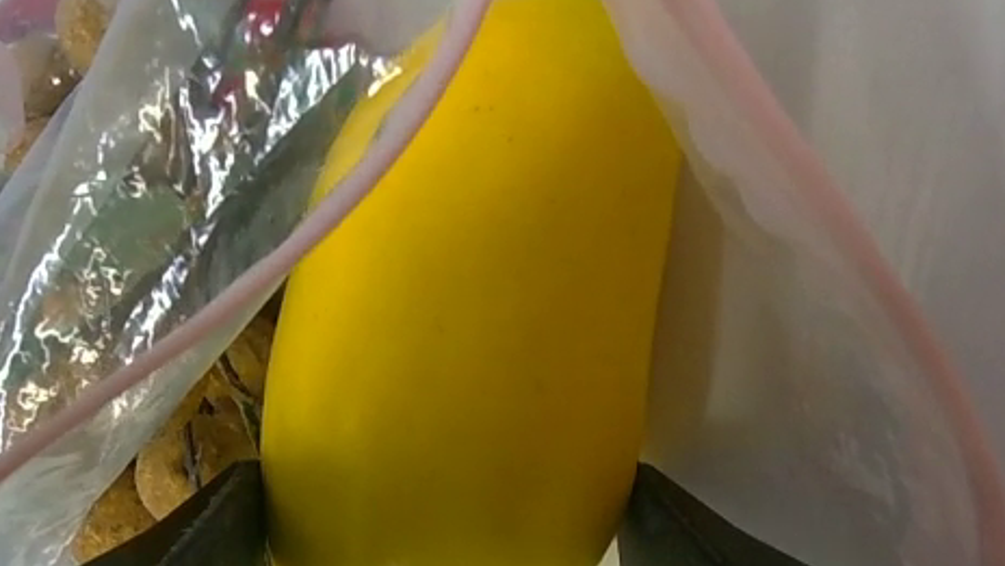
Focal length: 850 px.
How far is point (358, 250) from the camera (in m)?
0.122
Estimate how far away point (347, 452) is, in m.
0.121
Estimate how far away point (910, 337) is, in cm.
11.5
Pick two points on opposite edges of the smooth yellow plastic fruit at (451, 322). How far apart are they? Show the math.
Actual size ≈ 5.7 cm
Edge pixels: (284, 300), (648, 349)
Size in pixels = √((648 - 284)² + (349 - 300)²) = 367 px
